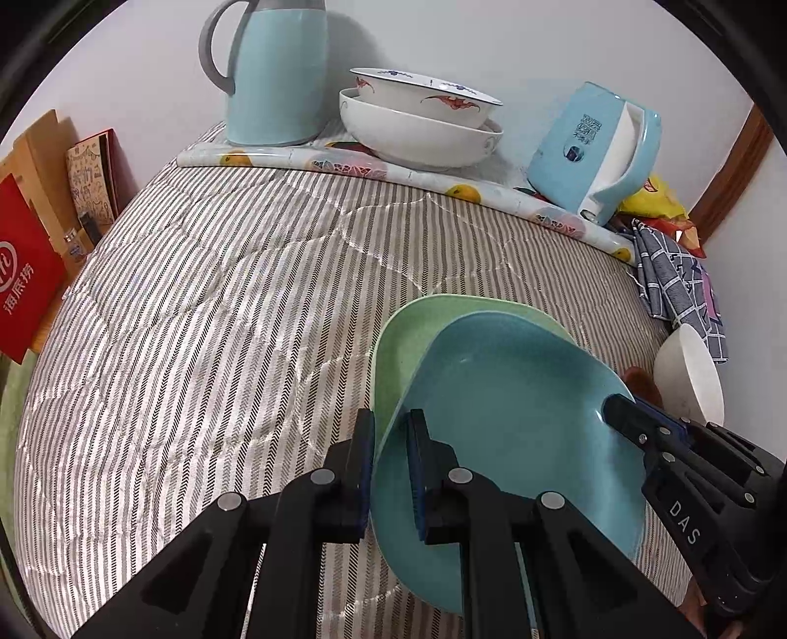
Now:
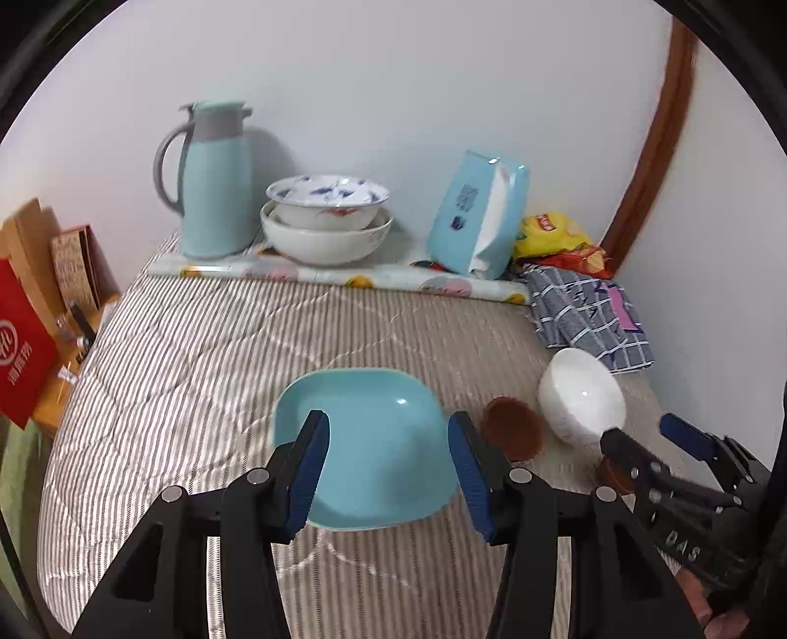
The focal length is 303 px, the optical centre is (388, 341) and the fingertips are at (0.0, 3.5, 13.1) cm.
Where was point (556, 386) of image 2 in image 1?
[686, 366]
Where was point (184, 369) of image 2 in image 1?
[213, 279]
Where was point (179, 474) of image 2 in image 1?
[194, 445]
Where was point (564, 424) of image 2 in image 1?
[683, 407]
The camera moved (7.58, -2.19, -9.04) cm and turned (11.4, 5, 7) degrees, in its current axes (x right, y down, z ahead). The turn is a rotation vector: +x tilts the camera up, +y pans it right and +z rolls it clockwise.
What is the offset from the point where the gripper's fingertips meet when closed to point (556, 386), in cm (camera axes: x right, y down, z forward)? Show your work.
Match in image 1: (686, 366)
Lens distortion: too large to triangulate
Depth: about 27.3 cm
Right of the camera: about 17.1 cm
Down from the camera: about 4.6 cm
From the fingertips = (right, down, depth) - fingertips = (17.1, 4.6, 27.3) - (0.0, 3.5, 13.1) = (17.1, 1.1, 14.2) cm
Is that point where the fingertips would close? no
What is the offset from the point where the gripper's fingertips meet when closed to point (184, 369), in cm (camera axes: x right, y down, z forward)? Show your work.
Match in image 1: (213, 279)
Lens distortion: too large to triangulate
Depth: about 27.3 cm
Right of the camera: about -22.2 cm
Down from the camera: about 3.1 cm
From the fingertips = (right, down, depth) - fingertips = (-22.2, 3.1, 27.3) - (0.0, 3.5, 13.1) = (-22.2, -0.4, 14.2) cm
Is that point where the fingertips would close? no
